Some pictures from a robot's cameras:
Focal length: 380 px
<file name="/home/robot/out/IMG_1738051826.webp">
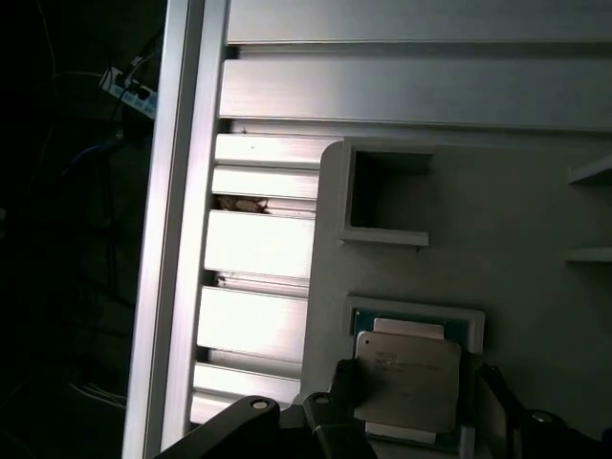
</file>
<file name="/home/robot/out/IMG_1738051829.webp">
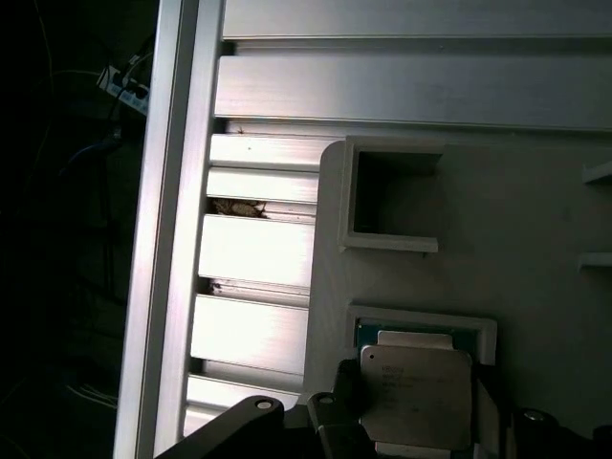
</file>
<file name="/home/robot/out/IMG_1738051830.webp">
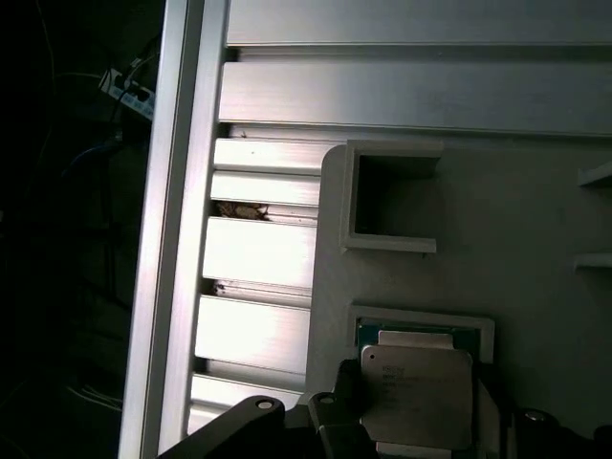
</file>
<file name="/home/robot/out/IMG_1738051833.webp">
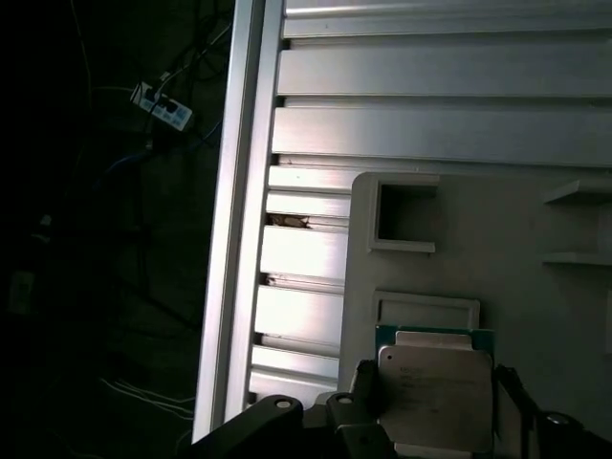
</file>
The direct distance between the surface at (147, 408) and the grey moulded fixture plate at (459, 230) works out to 1.096 m.
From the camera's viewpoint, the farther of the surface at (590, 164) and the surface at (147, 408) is the surface at (147, 408).
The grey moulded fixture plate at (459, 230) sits 0.211 m from the camera.
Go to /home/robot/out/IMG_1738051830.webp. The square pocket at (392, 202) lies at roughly 0.162 m from the camera.
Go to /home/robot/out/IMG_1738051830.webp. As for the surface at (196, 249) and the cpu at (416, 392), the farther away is the surface at (196, 249).
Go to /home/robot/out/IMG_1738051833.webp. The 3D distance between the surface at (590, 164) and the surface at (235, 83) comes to 0.213 m.
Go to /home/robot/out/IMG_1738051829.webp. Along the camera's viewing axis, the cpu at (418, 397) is 0.129 m out.
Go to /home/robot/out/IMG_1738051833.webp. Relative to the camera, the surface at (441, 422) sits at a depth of 0.114 m.
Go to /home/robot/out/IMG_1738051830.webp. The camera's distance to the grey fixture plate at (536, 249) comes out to 0.148 m.
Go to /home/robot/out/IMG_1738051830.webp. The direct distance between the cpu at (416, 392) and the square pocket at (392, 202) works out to 0.078 m.
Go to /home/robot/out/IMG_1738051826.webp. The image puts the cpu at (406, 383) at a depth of 0.147 m.
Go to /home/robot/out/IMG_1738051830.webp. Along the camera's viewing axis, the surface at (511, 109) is 0.159 m out.
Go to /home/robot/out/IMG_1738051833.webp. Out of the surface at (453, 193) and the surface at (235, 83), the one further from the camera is the surface at (235, 83).
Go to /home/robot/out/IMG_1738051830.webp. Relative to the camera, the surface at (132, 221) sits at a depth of 0.993 m.
